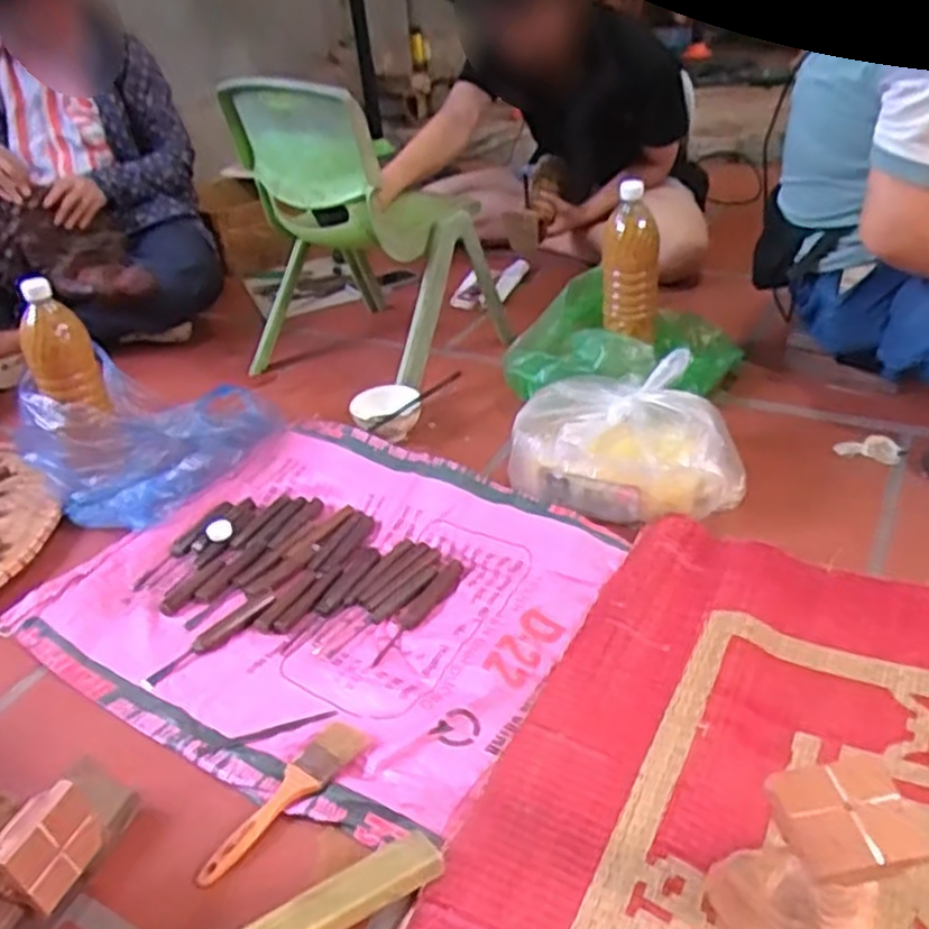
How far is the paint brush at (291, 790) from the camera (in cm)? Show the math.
Opposite edges: (195, 882), (362, 732)
Real span across the line of sight ≈ 20.4 cm
Span in pixels = √((362 - 195)² + (882 - 732)²) = 224 px
Focal length ≈ 820 px
Distance from the camera = focal length × real span / span in pixels = 820 × 20.4 / 224 = 74.7 cm
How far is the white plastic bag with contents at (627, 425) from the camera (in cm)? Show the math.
Opposite edges: (508, 462), (743, 464)
Real span across the line of sight ≈ 30.4 cm
Span in pixels = √((743 - 508)² + (464 - 462)²) = 235 px
Distance from the camera = focal length × real span / span in pixels = 820 × 30.4 / 235 = 106.1 cm
